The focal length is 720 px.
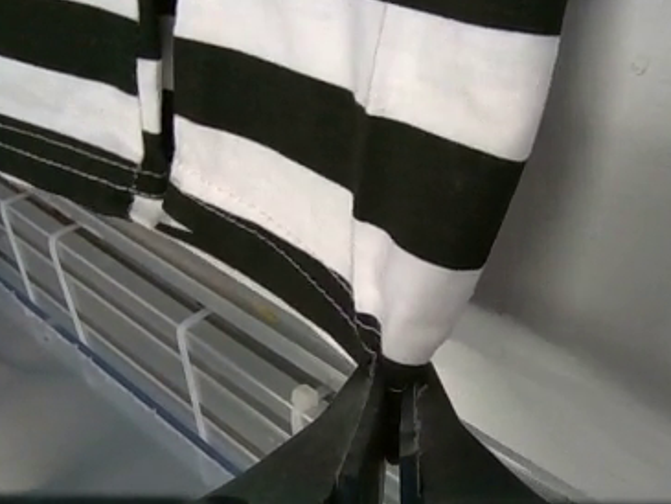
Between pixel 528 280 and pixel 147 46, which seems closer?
pixel 528 280

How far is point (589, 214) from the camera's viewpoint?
13.6 cm

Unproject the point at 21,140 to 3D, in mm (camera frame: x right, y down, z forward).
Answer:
(-93, -33, 230)

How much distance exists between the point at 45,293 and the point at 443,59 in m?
0.34

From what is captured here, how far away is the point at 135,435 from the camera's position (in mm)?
395

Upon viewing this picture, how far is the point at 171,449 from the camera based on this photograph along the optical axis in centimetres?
36.4

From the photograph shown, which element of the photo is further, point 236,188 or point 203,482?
point 203,482

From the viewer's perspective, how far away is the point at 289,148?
165 millimetres

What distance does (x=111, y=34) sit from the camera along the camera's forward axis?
0.20 meters

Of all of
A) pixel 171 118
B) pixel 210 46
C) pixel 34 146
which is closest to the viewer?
pixel 210 46

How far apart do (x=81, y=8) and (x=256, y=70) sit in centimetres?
6.3

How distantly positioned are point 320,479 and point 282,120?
0.10 meters

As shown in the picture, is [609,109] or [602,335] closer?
[609,109]

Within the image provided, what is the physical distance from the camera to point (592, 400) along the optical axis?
0.15 meters

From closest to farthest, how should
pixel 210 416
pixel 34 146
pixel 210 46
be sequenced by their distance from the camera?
pixel 210 46 < pixel 34 146 < pixel 210 416

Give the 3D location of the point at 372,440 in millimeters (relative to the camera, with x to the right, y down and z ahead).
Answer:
(5, 25, 95)

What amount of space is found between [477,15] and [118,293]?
0.26 metres

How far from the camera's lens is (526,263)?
0.15m

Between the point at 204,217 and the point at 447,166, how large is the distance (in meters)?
0.09

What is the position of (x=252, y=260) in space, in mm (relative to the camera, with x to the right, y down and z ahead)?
(-20, 2, 185)

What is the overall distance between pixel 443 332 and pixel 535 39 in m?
0.06

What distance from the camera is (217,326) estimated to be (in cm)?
28.2

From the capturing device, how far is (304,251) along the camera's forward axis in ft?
0.55
